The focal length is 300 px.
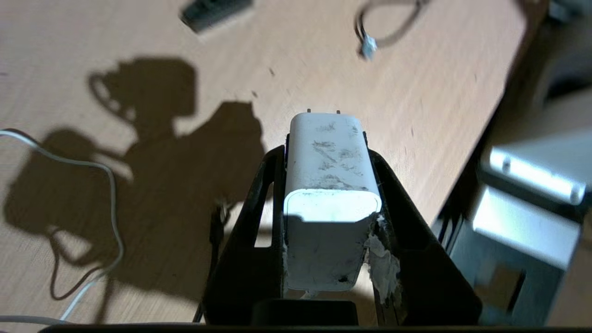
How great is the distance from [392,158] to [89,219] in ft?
0.955

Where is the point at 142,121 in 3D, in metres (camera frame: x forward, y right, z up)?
(0.266, -0.137, 0.044)

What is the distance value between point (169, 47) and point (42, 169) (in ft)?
0.499

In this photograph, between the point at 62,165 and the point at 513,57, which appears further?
the point at 513,57

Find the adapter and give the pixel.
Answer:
(329, 184)

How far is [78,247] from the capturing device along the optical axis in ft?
0.859

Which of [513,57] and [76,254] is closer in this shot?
[76,254]

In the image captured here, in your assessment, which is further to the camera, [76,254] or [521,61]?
[521,61]

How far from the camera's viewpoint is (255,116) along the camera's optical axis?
0.938 feet

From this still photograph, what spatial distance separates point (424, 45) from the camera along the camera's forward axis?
0.316 meters

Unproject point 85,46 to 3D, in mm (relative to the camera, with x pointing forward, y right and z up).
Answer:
(262, -185, 110)

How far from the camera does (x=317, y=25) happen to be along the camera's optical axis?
0.303m

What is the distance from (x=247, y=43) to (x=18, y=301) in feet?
1.006

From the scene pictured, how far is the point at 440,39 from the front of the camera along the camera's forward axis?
31.8cm

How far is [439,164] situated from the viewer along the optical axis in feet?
1.042

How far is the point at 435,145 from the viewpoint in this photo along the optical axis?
31.7 centimetres

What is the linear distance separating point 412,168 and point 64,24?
352 mm

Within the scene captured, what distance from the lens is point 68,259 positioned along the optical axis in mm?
261
